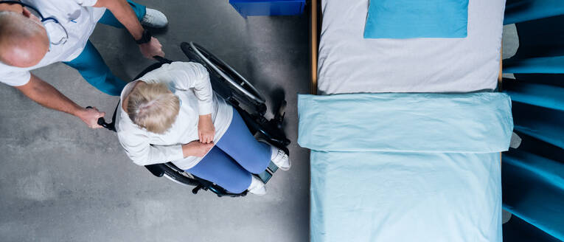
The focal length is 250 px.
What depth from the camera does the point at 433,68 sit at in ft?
4.53

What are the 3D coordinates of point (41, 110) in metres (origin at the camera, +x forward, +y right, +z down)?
(1.98, -1.90, -0.08)

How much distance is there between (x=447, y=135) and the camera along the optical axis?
1.33 meters

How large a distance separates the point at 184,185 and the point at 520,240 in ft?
7.36

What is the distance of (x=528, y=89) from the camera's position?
136cm

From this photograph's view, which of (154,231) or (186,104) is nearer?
(186,104)

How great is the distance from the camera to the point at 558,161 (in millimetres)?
1298

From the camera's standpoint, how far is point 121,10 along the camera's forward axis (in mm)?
1259

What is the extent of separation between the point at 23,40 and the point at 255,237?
174 cm

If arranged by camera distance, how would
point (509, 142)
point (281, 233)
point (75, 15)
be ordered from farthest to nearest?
point (281, 233), point (509, 142), point (75, 15)

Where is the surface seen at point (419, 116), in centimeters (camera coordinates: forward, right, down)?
(135, 74, -2)

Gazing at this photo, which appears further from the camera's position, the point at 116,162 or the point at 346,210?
the point at 116,162

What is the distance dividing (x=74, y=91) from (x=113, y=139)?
19.0 inches

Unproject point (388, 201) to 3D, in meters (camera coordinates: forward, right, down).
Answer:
(1.34, 0.57, 0.43)

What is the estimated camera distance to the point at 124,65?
1.98 m

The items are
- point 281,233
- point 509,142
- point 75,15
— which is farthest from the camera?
point 281,233

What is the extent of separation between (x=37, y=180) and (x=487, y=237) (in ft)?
10.2

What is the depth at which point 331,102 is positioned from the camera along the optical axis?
1.38 m

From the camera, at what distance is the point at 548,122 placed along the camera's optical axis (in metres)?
1.33

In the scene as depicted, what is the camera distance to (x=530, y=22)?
1.47 meters

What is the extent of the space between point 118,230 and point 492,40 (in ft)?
9.25

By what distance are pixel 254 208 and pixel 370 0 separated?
1.61 meters

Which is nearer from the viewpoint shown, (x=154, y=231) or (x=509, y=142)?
(x=509, y=142)
